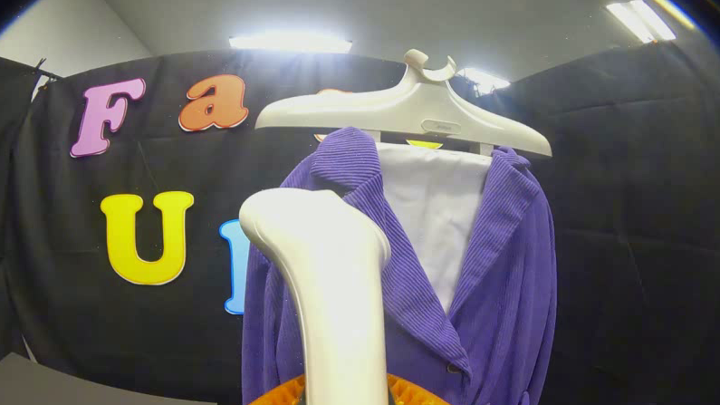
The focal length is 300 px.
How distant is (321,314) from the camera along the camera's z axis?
0.341ft

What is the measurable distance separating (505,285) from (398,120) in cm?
24.4

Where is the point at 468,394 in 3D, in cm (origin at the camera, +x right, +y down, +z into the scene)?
(13.3, 24.9, 26.0)

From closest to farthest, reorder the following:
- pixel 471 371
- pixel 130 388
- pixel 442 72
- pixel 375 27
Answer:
pixel 471 371 → pixel 442 72 → pixel 130 388 → pixel 375 27

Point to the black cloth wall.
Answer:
(664, 254)

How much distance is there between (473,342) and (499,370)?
62 mm

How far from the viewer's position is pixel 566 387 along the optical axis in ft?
1.658

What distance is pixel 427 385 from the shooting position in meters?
0.258

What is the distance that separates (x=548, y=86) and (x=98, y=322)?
5.623 feet

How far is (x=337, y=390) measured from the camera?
0.278 feet

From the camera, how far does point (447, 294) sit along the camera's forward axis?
288 mm

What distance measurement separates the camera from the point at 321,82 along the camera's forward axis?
37.07 inches

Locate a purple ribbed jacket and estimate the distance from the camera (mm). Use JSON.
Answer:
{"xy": [501, 290], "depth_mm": 291}

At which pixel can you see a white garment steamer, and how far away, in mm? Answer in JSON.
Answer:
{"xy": [333, 308], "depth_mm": 105}

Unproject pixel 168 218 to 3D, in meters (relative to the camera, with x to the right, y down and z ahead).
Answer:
(-0.559, 0.033, 0.741)

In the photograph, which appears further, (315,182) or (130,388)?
(130,388)

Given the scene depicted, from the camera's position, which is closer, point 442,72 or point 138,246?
point 442,72

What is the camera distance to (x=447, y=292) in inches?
11.38

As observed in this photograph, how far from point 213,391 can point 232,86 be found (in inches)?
44.39

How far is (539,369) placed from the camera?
29.6cm

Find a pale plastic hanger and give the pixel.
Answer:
(406, 113)
